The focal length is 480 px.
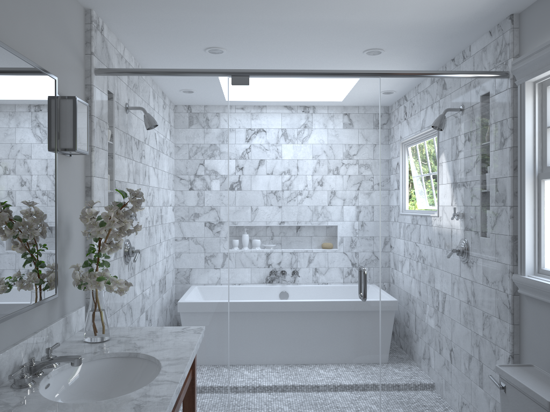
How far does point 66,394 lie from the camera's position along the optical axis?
185 centimetres

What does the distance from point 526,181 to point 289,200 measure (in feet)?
15.1

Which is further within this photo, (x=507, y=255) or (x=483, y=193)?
(x=483, y=193)

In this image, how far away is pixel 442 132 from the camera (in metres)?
6.47

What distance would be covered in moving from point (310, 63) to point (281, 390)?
10.9 ft

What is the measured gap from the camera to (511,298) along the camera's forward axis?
261 cm

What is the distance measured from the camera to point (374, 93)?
739 cm

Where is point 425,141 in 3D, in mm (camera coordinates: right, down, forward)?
(2159, -923, 6851)

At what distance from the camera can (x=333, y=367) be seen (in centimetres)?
538

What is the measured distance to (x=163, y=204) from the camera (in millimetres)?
6617

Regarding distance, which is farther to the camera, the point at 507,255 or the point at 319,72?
the point at 507,255

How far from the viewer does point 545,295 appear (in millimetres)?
2301

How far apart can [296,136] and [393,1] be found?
5.03 metres

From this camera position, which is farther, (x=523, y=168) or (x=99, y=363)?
(x=523, y=168)

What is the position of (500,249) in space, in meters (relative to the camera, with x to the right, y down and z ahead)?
(2.46, 0.47, 5.19)

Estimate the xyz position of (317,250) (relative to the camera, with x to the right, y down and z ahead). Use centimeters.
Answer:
(59, 62, 663)

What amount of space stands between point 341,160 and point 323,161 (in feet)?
0.94

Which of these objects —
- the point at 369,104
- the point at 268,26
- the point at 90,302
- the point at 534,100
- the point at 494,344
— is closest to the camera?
the point at 90,302

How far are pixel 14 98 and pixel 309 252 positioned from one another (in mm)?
5172

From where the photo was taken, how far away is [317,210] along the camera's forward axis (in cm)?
689

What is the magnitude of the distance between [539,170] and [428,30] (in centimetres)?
104

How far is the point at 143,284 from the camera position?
5590 millimetres

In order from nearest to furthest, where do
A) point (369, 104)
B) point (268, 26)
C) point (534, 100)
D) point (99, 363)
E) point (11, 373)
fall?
1. point (11, 373)
2. point (99, 363)
3. point (534, 100)
4. point (268, 26)
5. point (369, 104)
